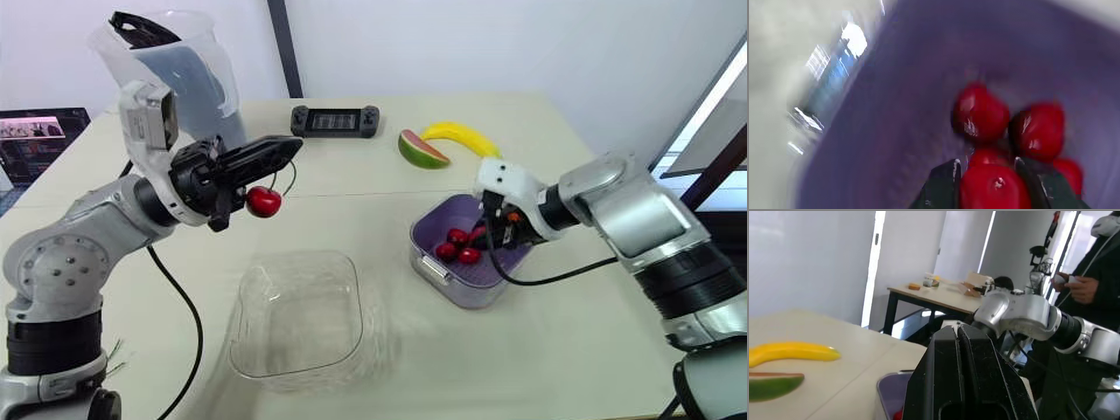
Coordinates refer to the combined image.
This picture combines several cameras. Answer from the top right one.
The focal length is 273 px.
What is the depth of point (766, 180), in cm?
15.4
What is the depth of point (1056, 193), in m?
0.07
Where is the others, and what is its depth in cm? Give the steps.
Location: (978, 113)
Endpoints: (955, 99), (1005, 131)
Size in the image = sqrt((1005 - 955)**2 + (131 - 99)**2) = 59 px
True size ~ 3.1 cm
Distance = focal length * true size / size in the image = 273 * 3.1 / 59 = 14.3 cm
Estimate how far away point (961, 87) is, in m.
0.16
